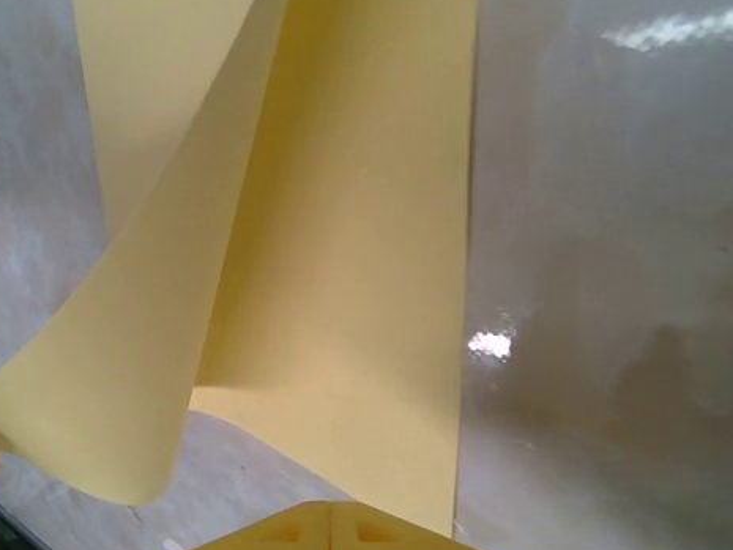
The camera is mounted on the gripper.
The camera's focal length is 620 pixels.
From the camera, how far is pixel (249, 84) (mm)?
87

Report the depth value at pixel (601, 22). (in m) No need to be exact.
0.07

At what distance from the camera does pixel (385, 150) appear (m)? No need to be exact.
0.10

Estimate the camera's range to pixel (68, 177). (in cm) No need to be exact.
17

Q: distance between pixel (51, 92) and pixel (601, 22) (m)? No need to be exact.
0.14

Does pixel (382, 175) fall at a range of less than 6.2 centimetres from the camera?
No.

